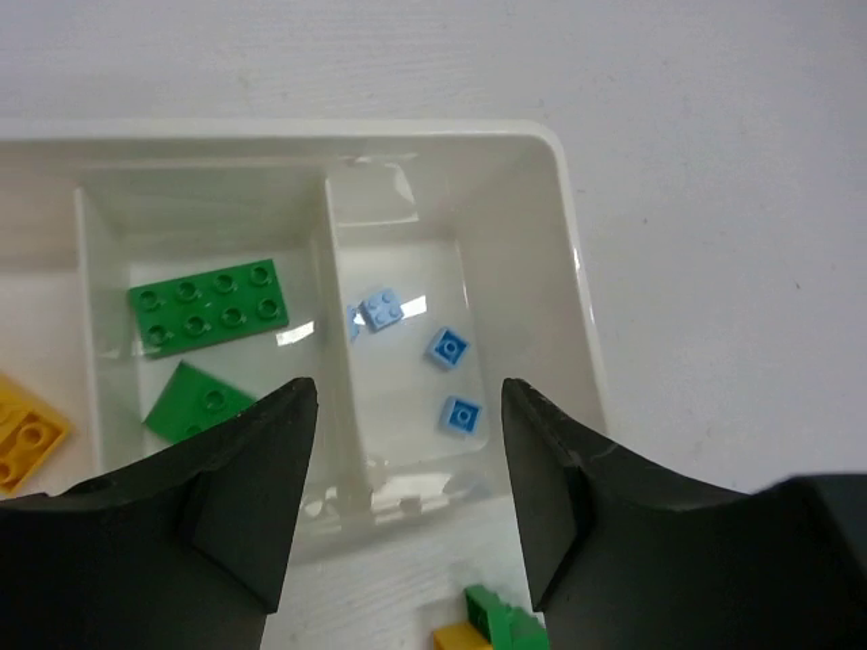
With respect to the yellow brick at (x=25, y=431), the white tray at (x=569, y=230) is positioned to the right in the frame.
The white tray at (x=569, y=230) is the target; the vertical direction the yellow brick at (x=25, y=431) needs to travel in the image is up.
